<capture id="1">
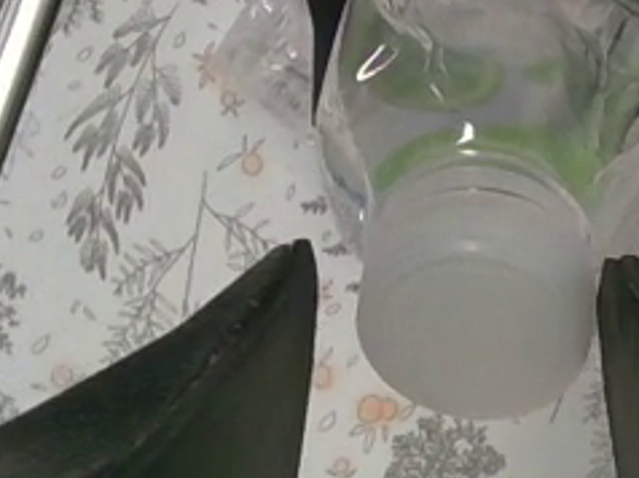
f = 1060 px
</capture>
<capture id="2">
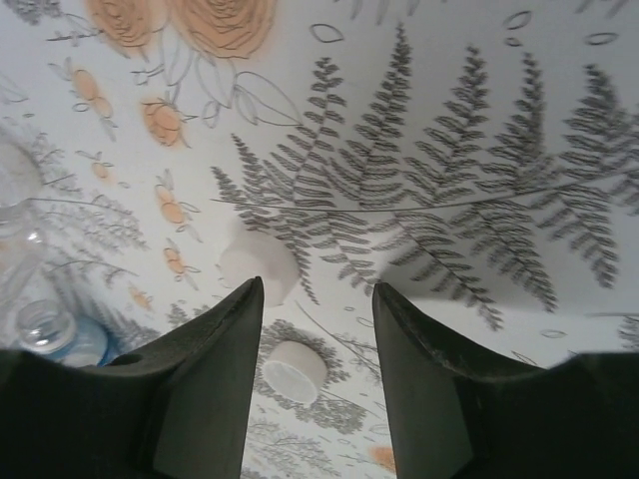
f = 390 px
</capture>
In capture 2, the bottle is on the left.
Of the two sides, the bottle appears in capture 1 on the right.
